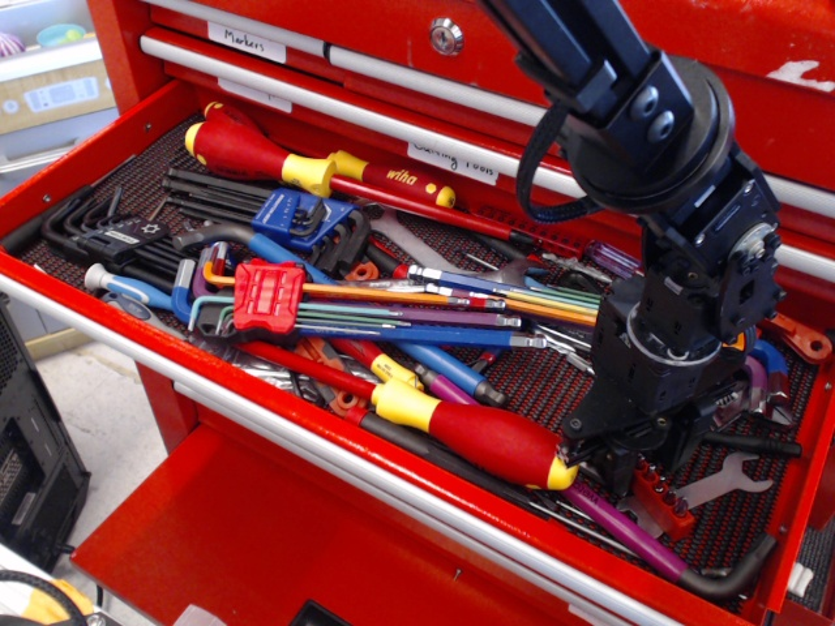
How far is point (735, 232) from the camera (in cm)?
26.8
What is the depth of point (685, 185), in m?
0.225
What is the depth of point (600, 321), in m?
0.370
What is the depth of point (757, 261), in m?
0.284
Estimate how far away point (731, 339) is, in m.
0.321
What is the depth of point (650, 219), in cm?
24.8
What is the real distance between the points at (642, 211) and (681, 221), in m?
0.035
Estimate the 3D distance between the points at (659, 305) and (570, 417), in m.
0.071
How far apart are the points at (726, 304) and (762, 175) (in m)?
0.056
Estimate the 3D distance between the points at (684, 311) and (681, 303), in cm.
0.3
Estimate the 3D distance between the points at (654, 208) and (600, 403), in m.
0.163
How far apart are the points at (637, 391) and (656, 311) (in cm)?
5.0
